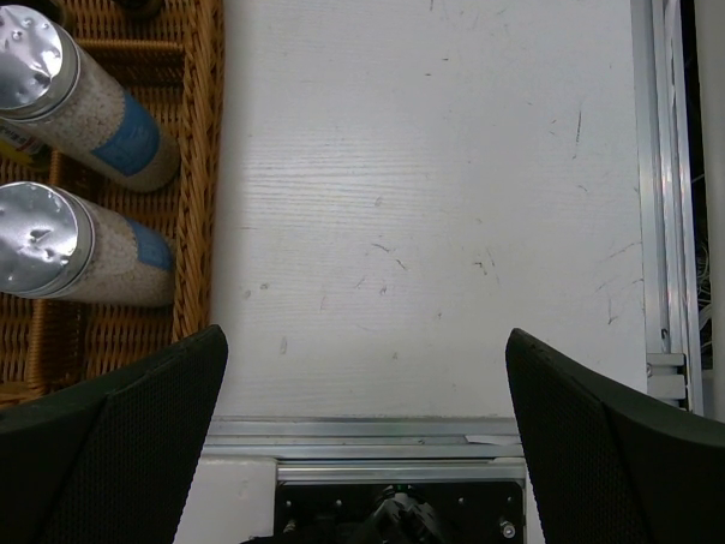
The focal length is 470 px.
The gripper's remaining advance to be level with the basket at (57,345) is 9.7 centimetres.
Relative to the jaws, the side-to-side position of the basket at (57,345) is 23.2 centimetres left.
